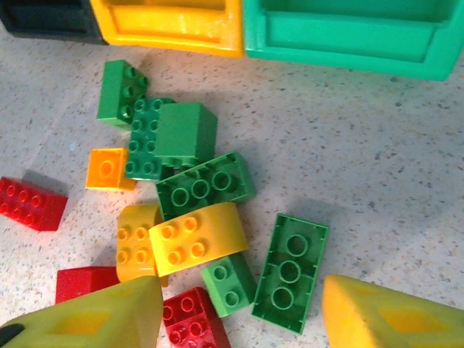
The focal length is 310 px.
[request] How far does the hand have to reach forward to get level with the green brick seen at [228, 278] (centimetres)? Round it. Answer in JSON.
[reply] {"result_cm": 7}
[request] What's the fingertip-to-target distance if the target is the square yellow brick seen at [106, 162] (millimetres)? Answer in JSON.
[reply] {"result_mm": 184}
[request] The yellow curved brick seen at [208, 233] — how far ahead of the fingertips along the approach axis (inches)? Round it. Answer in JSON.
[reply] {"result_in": 3}
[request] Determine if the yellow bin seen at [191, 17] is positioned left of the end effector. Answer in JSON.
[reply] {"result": true}
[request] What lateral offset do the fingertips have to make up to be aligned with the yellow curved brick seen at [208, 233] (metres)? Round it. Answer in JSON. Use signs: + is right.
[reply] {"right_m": -0.02}
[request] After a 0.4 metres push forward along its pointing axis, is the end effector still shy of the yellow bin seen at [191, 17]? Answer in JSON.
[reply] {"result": false}
